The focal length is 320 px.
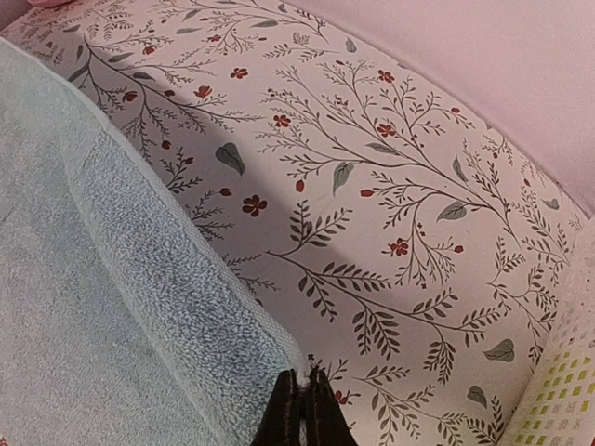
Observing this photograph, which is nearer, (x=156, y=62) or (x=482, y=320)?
(x=482, y=320)

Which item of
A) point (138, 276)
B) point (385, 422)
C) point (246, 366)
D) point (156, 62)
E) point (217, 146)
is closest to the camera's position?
point (246, 366)

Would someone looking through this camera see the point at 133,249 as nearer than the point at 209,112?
Yes

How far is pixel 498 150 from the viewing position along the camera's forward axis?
0.269 metres

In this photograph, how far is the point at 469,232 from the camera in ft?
0.750

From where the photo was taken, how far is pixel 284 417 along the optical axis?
0.066 meters

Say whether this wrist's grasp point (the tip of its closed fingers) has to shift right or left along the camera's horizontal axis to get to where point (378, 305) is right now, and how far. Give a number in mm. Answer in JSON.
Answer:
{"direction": "right", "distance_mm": 52}

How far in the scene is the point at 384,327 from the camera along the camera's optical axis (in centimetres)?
19.5

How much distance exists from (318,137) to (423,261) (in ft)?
0.417

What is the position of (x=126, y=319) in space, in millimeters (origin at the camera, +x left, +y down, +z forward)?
(98, 56, 157)

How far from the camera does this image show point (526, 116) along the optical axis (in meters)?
0.260

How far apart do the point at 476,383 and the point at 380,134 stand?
213mm

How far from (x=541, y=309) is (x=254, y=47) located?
368mm

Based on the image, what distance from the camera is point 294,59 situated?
28.9 centimetres

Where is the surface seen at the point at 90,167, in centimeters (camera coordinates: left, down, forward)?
(14.0, -3.6, 18.0)

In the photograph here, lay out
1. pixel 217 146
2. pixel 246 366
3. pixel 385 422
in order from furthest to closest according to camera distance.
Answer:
pixel 217 146, pixel 385 422, pixel 246 366

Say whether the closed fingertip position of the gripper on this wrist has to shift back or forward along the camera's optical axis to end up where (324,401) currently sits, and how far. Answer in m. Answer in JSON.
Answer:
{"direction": "back", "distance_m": 0.022}

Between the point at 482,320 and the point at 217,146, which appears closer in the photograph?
the point at 482,320

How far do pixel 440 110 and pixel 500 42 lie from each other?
96 millimetres

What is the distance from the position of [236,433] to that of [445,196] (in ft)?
0.732

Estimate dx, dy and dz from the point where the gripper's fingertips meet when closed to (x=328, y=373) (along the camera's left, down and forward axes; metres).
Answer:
(-0.017, 0.042, 0.088)

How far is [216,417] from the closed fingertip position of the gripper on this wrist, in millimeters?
57

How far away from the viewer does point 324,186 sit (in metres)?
0.233

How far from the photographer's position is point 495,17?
0.211 metres

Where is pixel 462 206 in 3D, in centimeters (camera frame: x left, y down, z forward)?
(-13.5, -1.2, 23.7)

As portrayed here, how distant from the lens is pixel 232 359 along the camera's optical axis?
123 millimetres

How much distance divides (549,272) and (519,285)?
1.80 inches
